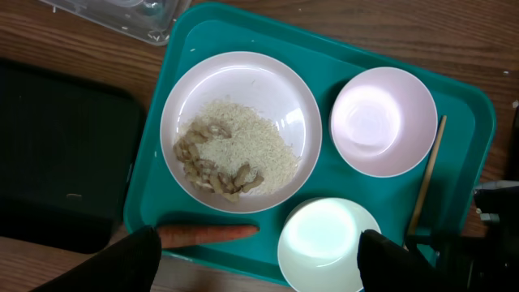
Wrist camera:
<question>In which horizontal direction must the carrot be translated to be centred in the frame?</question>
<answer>right</answer>
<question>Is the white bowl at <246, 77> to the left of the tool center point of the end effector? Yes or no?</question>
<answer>Yes</answer>
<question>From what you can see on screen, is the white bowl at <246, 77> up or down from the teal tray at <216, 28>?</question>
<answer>down</answer>
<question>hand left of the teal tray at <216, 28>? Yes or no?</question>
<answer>No</answer>
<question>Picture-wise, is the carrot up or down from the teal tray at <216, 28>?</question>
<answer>down</answer>
